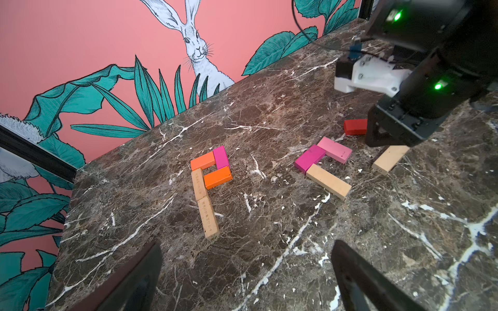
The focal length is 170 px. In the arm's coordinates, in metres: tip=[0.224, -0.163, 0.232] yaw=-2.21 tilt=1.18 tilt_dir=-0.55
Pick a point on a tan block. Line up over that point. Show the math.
Tan block: pixel (338, 187)
Going straight down, the gripper lands at: (277, 286)
Gap right in the picture: about 0.124 m
Gap up in the picture: about 0.130 m
Picture right, in the arm's axes = (cos(yaw), sin(yaw)) = (cos(-2.21), sin(-2.21)) = (-0.597, -0.803)
Picture up, in the arm's axes = (-sin(yaw), cos(yaw)) = (0.803, -0.597)
Move = gap right * picture right + gap up * picture up = 0.124 * (-0.597, -0.803) + 0.130 * (0.803, -0.597) = (0.030, -0.177) m
New position = tip + move = (0.224, -0.163) + (0.030, -0.177) = (0.254, -0.340) m
Distance to move = sqrt(0.030^2 + (-0.177)^2) = 0.180 m
Already lined up (within 0.02 m)? 0.180 >= 0.02, so no
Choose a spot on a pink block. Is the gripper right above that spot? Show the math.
Pink block: pixel (338, 151)
Going straight down, the gripper lands at: (277, 286)
Gap right in the picture: about 0.146 m
Gap up in the picture: about 0.201 m
Picture right, in the arm's axes = (cos(yaw), sin(yaw)) = (cos(-2.21), sin(-2.21)) = (-0.597, -0.803)
Picture up, in the arm's axes = (-sin(yaw), cos(yaw)) = (0.803, -0.597)
Move = gap right * picture right + gap up * picture up = 0.146 * (-0.597, -0.803) + 0.201 * (0.803, -0.597) = (0.074, -0.237) m
New position = tip + move = (0.224, -0.163) + (0.074, -0.237) = (0.298, -0.400) m
Distance to move = sqrt(0.074^2 + (-0.237)^2) = 0.248 m
Lined up (within 0.02 m)? 0.248 >= 0.02, so no
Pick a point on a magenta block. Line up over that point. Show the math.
Magenta block: pixel (220, 153)
Going straight down, the gripper lands at: (277, 286)
Gap right in the picture: about -0.105 m
Gap up in the picture: about 0.245 m
Picture right, in the arm's axes = (cos(yaw), sin(yaw)) = (cos(-2.21), sin(-2.21)) = (-0.597, -0.803)
Picture up, in the arm's axes = (-sin(yaw), cos(yaw)) = (0.803, -0.597)
Move = gap right * picture right + gap up * picture up = -0.105 * (-0.597, -0.803) + 0.245 * (0.803, -0.597) = (0.259, -0.062) m
New position = tip + move = (0.224, -0.163) + (0.259, -0.062) = (0.483, -0.225) m
Distance to move = sqrt(0.259^2 + (-0.062)^2) = 0.266 m
Already lined up (within 0.02 m)? 0.266 >= 0.02, so no
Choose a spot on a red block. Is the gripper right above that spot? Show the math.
Red block: pixel (355, 126)
Going straight down, the gripper lands at: (277, 286)
Gap right in the picture: about 0.198 m
Gap up in the picture: about 0.255 m
Picture right, in the arm's axes = (cos(yaw), sin(yaw)) = (cos(-2.21), sin(-2.21)) = (-0.597, -0.803)
Picture up, in the arm's axes = (-sin(yaw), cos(yaw)) = (0.803, -0.597)
Move = gap right * picture right + gap up * picture up = 0.198 * (-0.597, -0.803) + 0.255 * (0.803, -0.597) = (0.087, -0.311) m
New position = tip + move = (0.224, -0.163) + (0.087, -0.311) = (0.311, -0.474) m
Distance to move = sqrt(0.087^2 + (-0.311)^2) = 0.323 m
Lined up (within 0.02 m)? 0.323 >= 0.02, so no
